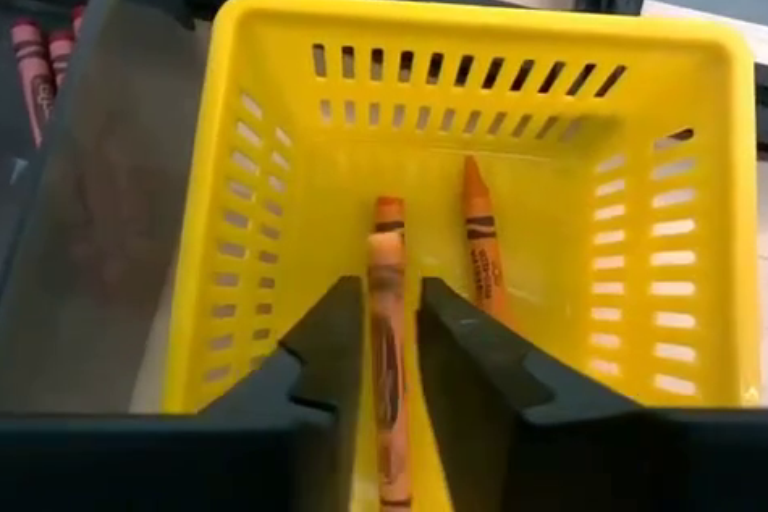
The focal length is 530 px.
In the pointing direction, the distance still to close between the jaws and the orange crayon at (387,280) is 2 cm.
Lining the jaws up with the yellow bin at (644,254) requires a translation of 6 cm right and 0 cm up.
